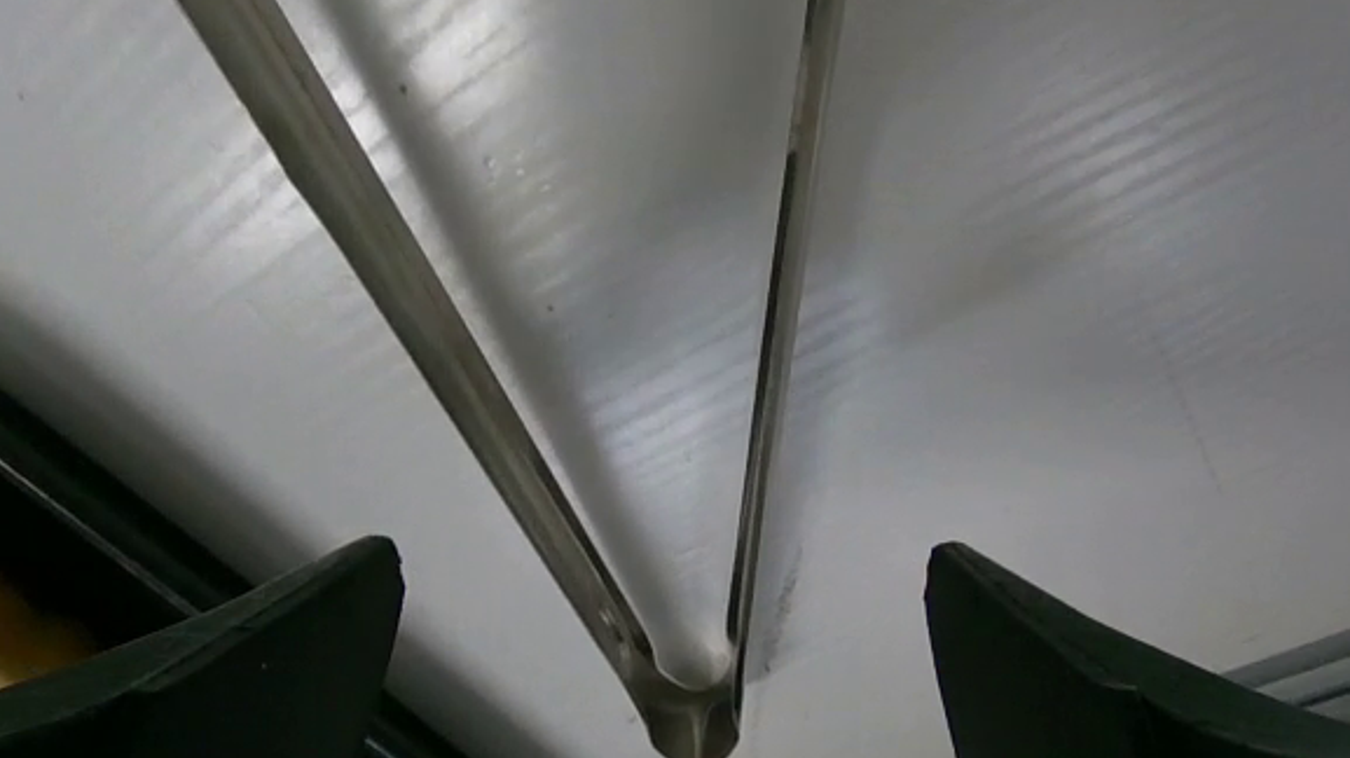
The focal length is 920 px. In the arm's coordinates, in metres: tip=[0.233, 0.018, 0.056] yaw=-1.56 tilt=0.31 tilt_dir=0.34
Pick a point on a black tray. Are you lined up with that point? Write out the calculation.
Black tray: at (15, 497)
Going straight down, the gripper lands at: (691, 415)
Offset right in the image ≈ -0.136 m
Offset up in the image ≈ -0.012 m
Image right, in the arm's axes = (cos(yaw), sin(yaw)) = (cos(-1.56), sin(-1.56)) = (0.011, -1.000)
Image up, in the arm's axes = (-sin(yaw), cos(yaw)) = (1.000, 0.011)
Move = offset right × image right + offset up × image up = -0.136 × (0.011, -1.000) + (-0.012) × (1.000, 0.011) = (-0.013, 0.136) m
New position = tip + move = (0.233, 0.018) + (-0.013, 0.136) = (0.220, 0.154) m
Length of the move = √((-0.013)² + 0.136²) = 0.137 m
Lined up (within 0.02 m)? 0.137 ≥ 0.02, so no
